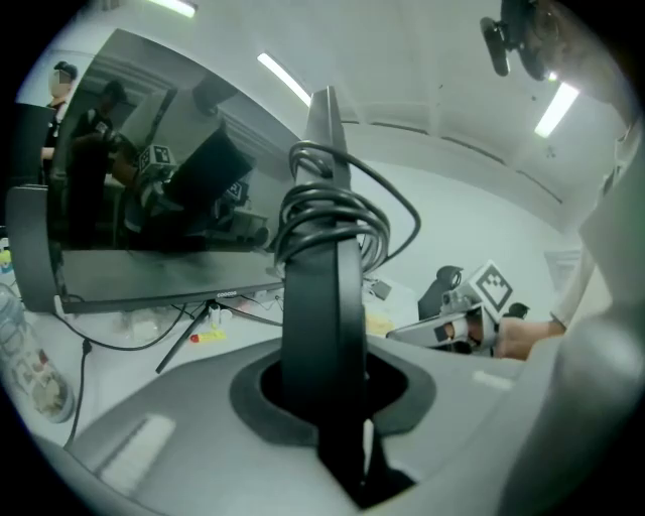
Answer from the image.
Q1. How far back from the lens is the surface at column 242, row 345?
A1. 30 cm.

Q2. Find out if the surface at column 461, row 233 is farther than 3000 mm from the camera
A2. No.

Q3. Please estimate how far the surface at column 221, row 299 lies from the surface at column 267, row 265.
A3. 20 cm.

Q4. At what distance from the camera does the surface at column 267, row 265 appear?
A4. 36 cm.

